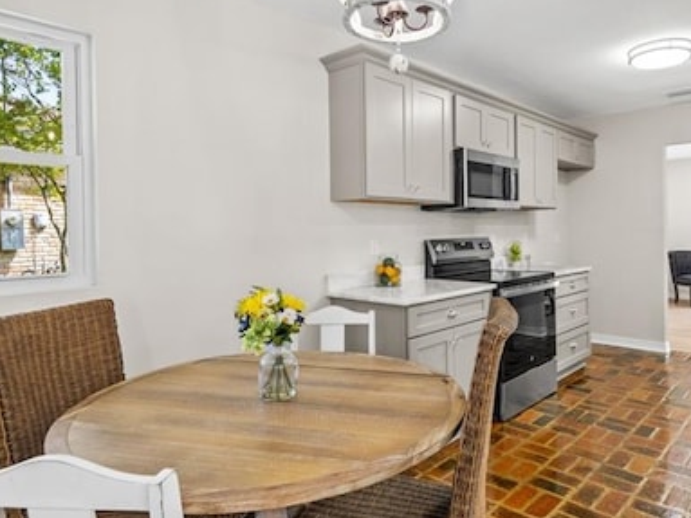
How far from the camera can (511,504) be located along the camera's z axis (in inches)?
90.6

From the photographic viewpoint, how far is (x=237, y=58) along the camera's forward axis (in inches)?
108

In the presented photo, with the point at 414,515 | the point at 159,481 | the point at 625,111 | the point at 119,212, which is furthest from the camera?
the point at 625,111

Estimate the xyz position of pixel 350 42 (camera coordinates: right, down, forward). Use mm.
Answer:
(48, -1454, 3272)

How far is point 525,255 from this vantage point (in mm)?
4722

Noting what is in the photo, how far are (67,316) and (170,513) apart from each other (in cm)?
127

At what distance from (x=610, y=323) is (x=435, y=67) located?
10.9ft

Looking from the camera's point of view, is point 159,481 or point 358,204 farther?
point 358,204

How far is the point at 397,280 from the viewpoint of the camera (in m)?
3.37

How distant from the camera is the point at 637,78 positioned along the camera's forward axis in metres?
3.76

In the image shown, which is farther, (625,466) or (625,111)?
(625,111)

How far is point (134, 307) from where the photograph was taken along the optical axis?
2.49m

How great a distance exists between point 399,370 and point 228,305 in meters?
1.29

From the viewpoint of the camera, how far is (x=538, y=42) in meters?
3.13

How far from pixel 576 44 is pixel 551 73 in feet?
2.18

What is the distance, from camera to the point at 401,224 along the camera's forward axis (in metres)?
3.63

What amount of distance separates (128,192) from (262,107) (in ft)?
2.78

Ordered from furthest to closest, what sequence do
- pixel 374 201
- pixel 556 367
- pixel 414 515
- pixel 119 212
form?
1. pixel 556 367
2. pixel 374 201
3. pixel 119 212
4. pixel 414 515

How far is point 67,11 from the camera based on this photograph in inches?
88.9

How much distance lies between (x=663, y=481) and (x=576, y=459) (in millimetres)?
437

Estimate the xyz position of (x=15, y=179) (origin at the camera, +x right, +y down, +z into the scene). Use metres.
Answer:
(-1.33, -0.34, 2.31)

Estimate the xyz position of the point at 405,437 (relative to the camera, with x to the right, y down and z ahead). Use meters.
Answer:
(0.15, 0.43, 1.23)

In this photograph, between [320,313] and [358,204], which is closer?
[320,313]
